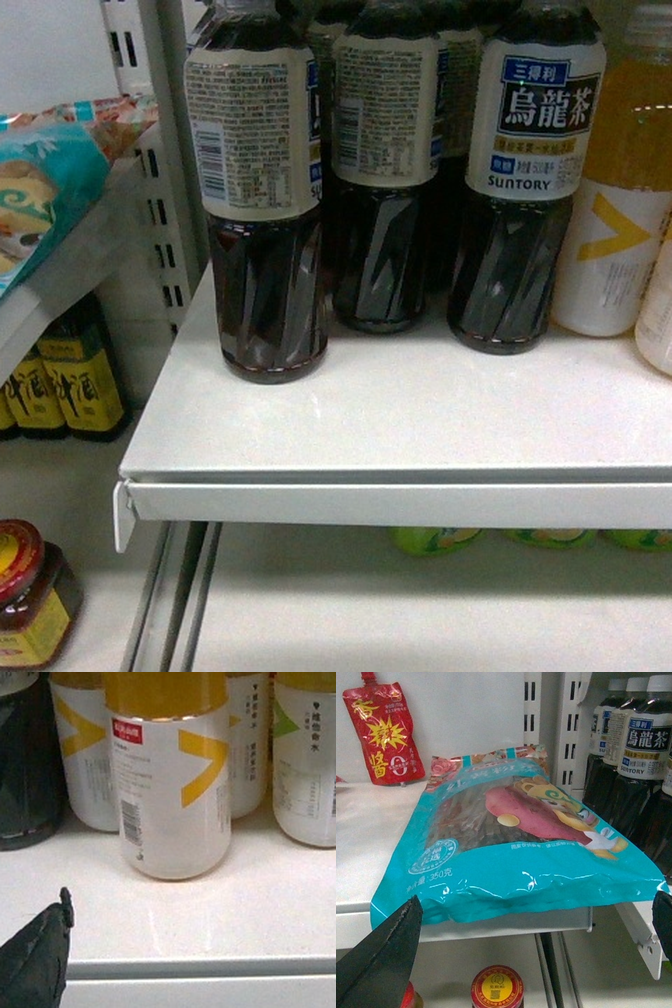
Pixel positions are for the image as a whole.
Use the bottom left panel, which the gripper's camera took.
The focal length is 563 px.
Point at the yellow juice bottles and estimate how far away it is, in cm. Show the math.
Location: (165, 706)
Edges: (105, 705), (227, 697)
Size in pixels = sqrt((227 - 105)^2 + (705 - 697)^2) = 122 px
Real size: about 6.1 cm
Distance from the camera = focal length * real size / size in pixels = 563 * 6.1 / 122 = 28.1 cm
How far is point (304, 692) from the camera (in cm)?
30.3
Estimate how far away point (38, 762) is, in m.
0.334
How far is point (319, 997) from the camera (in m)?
0.281
